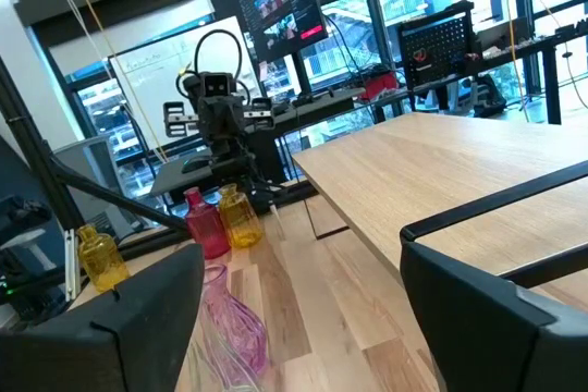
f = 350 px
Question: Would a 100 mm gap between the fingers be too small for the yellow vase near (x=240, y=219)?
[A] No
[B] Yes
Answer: A

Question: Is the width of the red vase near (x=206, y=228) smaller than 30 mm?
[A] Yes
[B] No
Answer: B

